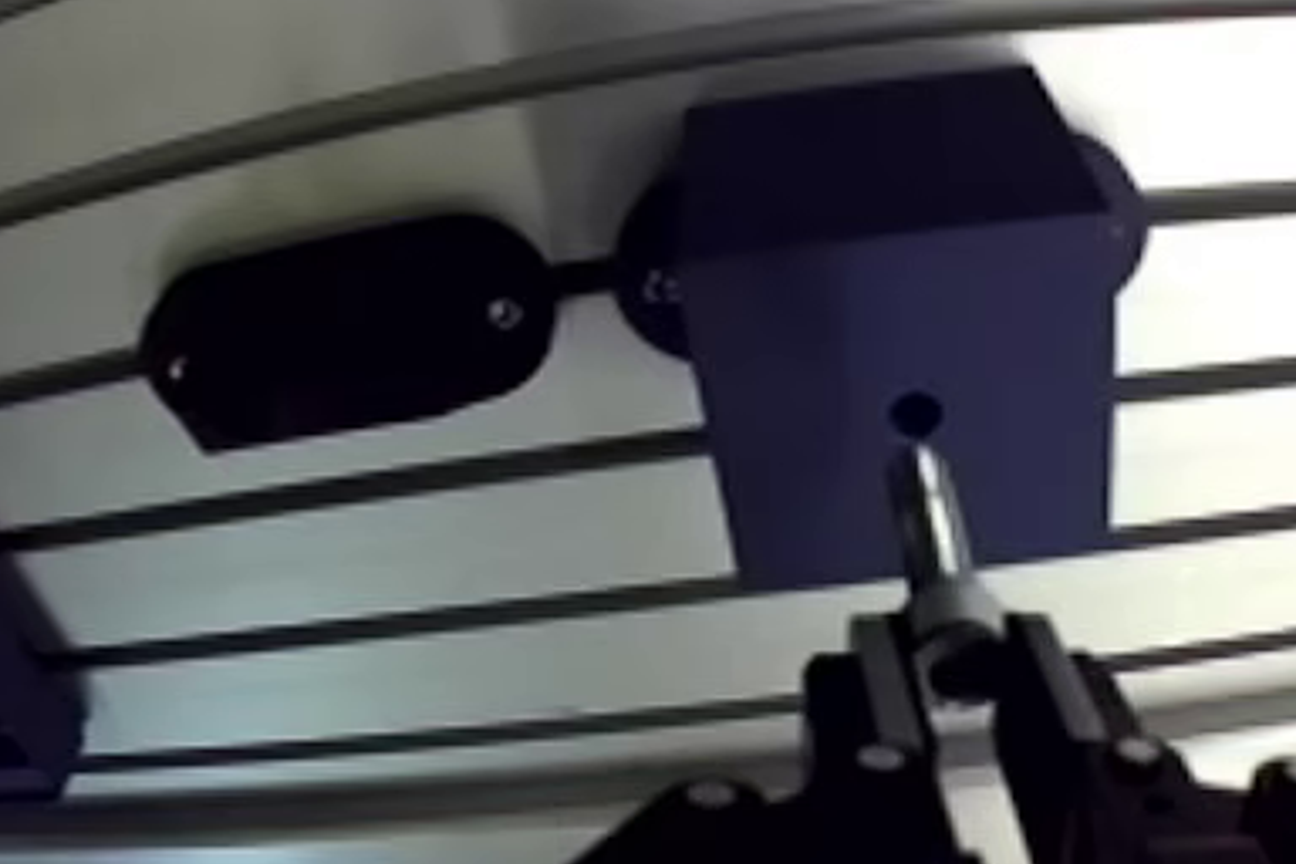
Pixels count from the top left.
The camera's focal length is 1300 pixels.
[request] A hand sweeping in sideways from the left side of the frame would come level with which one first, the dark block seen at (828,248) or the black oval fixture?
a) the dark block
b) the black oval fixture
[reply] b
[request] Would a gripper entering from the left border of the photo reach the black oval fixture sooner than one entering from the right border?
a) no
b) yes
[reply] b
